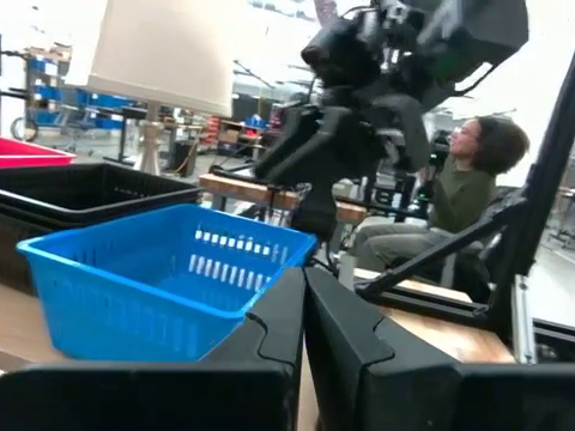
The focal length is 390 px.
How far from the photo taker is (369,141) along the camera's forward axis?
33.9cm

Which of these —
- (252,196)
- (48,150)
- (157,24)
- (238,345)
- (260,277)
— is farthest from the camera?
(252,196)

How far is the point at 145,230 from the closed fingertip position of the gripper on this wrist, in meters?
0.189

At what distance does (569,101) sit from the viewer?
0.633 meters

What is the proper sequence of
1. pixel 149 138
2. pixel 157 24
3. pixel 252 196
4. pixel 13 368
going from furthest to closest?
1. pixel 252 196
2. pixel 149 138
3. pixel 157 24
4. pixel 13 368

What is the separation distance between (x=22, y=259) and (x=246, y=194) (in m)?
1.670

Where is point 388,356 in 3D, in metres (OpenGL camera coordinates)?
(0.015, -0.022, -0.060)

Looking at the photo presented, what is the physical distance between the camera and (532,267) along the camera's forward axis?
694mm

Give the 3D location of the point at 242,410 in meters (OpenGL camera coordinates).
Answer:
(-0.004, -0.018, -0.034)

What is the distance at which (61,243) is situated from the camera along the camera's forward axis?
0.641 ft

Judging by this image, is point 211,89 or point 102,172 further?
point 211,89

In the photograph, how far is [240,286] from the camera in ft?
1.009

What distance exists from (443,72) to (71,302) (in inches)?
11.94

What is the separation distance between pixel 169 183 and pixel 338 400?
311mm

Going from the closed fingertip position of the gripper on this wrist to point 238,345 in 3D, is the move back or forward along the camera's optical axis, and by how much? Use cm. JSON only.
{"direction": "back", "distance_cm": 4.7}

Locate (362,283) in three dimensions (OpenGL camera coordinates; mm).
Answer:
(140, -127, -731)

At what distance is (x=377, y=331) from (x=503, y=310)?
0.745 m

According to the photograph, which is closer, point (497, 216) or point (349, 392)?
point (349, 392)

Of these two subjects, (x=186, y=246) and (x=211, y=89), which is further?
(x=211, y=89)

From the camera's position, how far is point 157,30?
20.42 inches

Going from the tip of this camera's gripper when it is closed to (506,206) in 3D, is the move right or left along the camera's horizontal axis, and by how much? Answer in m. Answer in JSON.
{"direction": "right", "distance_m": 0.376}

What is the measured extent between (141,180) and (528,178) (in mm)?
641

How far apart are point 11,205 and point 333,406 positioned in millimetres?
221

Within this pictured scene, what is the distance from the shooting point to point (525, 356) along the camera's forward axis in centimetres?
62.4

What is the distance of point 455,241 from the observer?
0.690 metres

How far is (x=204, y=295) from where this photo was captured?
28.4 centimetres

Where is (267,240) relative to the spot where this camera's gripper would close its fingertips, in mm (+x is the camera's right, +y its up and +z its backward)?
(-22, 1, -197)
